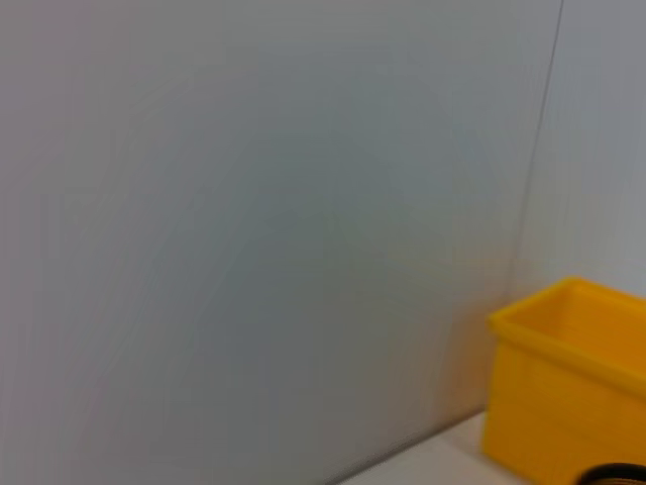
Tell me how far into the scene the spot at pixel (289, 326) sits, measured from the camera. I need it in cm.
36.4 cm
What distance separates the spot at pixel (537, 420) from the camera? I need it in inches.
17.3 in
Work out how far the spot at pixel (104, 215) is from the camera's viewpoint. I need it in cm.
26.9 cm
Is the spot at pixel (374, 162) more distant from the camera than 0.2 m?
Yep
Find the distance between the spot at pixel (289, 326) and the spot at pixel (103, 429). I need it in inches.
4.5 in
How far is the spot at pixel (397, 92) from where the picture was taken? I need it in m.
0.357 m
